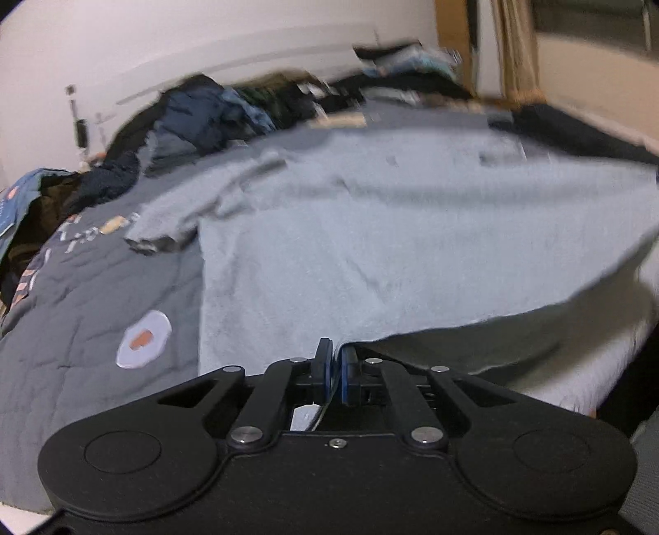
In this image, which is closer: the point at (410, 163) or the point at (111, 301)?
From the camera's viewpoint, the closer of the point at (410, 163) and the point at (111, 301) is the point at (111, 301).
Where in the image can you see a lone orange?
I can't spot any lone orange.
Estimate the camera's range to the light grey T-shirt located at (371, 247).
Relative to the camera, the light grey T-shirt located at (371, 247) sits at a depth of 316 mm.
